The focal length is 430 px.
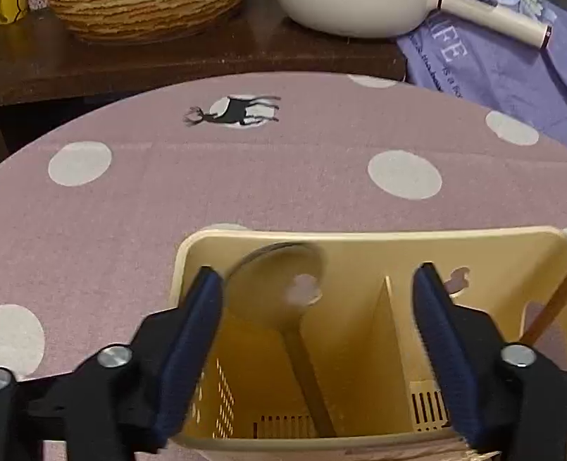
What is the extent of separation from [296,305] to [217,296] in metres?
0.054

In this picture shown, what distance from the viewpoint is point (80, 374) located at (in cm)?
7.5

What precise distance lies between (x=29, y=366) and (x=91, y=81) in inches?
16.68

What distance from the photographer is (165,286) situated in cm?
31.2

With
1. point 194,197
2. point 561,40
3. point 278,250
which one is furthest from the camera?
point 561,40

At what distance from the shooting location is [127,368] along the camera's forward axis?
0.078 meters

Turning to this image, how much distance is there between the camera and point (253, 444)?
98mm

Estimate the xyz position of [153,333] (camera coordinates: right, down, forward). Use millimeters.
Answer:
(-29, 23, 91)

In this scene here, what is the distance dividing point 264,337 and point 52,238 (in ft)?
0.814

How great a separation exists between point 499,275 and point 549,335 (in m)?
0.034

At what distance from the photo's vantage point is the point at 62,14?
541 mm

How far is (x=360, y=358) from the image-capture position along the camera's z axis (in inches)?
7.57

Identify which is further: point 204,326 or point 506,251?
point 506,251

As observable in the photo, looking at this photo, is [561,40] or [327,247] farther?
[561,40]

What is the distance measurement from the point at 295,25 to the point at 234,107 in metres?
0.268

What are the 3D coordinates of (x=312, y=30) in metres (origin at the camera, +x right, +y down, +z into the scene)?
(0.043, -0.317, 0.636)

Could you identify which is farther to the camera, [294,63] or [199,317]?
[294,63]

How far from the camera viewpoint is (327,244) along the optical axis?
14.4cm

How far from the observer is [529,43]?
52.0cm

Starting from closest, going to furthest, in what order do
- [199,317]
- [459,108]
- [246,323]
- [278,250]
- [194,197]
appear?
[199,317] → [278,250] → [246,323] → [194,197] → [459,108]

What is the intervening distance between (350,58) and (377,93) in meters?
0.105

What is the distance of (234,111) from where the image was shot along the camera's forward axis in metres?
0.470

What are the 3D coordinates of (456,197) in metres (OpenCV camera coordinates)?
(0.161, -0.028, 0.381)
